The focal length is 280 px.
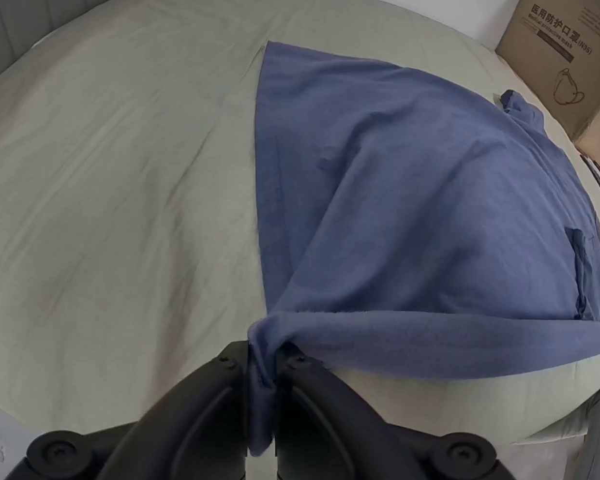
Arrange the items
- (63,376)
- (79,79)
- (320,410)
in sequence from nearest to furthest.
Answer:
(320,410) < (63,376) < (79,79)

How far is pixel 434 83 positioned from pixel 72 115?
0.469 m

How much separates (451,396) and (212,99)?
1.100 feet

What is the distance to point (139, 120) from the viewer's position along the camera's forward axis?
0.219 metres

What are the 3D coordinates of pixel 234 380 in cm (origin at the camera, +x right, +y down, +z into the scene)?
(-2.0, 4.5, 8.0)

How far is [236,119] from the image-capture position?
240 millimetres

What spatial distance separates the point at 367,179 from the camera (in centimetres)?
21.9

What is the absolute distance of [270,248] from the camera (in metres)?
0.185

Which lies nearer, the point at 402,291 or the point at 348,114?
the point at 402,291

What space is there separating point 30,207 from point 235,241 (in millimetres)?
186

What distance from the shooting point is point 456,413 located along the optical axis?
154 mm

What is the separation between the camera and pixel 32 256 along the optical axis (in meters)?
0.138

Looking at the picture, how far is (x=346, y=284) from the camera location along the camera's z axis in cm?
16.6

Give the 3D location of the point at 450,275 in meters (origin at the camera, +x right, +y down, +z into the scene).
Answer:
(0.106, 0.026, 0.177)

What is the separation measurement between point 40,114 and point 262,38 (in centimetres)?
33.0

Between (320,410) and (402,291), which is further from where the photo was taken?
(402,291)

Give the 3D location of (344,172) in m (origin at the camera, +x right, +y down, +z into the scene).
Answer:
(0.038, -0.055, 0.223)

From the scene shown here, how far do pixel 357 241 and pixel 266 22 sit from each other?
440 millimetres

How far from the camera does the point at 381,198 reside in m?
0.209

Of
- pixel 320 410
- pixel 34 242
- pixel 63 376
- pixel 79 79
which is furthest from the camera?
pixel 79 79

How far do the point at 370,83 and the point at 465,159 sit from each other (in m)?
0.146

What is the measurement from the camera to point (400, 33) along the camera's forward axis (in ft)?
1.631

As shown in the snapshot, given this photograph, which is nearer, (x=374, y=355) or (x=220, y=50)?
(x=374, y=355)
